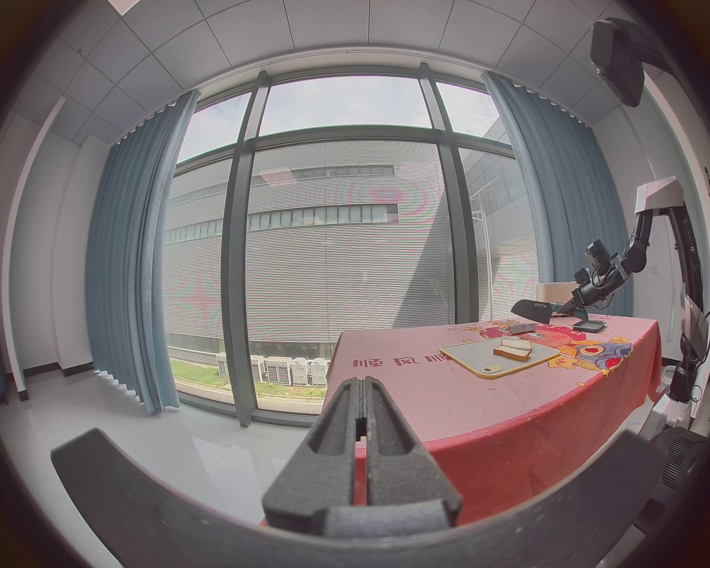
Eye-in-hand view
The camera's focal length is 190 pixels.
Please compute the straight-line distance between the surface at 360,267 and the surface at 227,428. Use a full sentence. The estimated distance from the surface at 227,428 to the surface at 360,267 is 277 millimetres.
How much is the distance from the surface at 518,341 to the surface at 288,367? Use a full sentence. In the real scene, the surface at 518,341 and the surface at 288,367 are separated by 239 millimetres, point to point.
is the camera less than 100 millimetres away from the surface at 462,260 nope
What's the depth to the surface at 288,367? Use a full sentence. The surface at 288,367 lies at roughly 229 millimetres from the camera.
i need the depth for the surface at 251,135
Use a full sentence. The surface at 251,135 appears at a camera distance of 210 millimetres.
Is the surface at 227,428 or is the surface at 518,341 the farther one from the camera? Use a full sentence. Of the surface at 227,428 and the surface at 518,341, the more distant from the viewpoint is the surface at 227,428.
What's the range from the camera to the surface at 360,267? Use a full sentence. The estimated depth of the surface at 360,267 from the camera is 228 millimetres.
